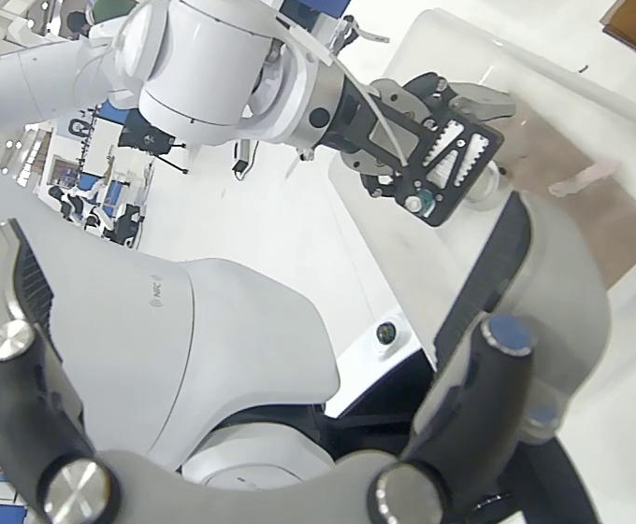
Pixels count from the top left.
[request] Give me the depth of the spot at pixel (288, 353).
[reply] about 50.2 cm
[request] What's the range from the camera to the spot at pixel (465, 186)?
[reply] about 28.3 cm
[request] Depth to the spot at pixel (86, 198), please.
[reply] about 352.2 cm
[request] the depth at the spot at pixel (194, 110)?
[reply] about 28.6 cm
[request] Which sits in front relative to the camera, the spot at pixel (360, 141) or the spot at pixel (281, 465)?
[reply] the spot at pixel (360, 141)
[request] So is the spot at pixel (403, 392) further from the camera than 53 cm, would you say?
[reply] yes
